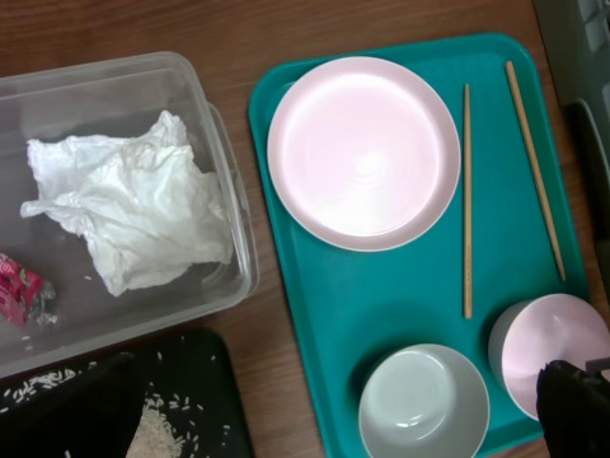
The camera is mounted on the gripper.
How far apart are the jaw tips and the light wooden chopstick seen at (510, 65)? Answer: 44.5 centimeters
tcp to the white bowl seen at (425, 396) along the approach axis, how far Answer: 21.9 centimeters
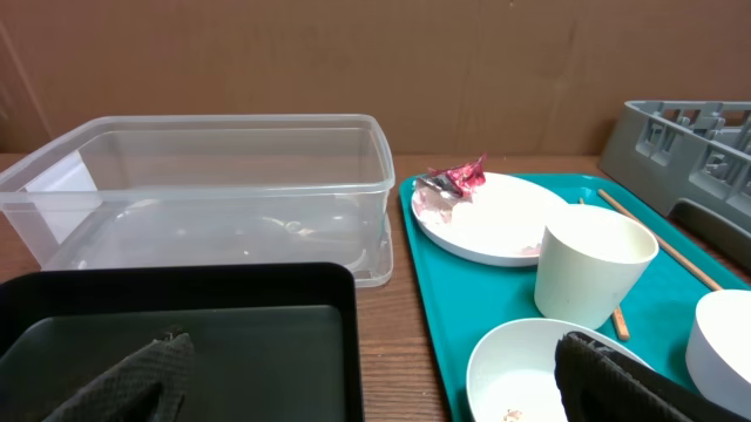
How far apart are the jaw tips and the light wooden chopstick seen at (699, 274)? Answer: 42.2 centimeters
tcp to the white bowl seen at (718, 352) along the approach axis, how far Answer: 10.3 centimeters
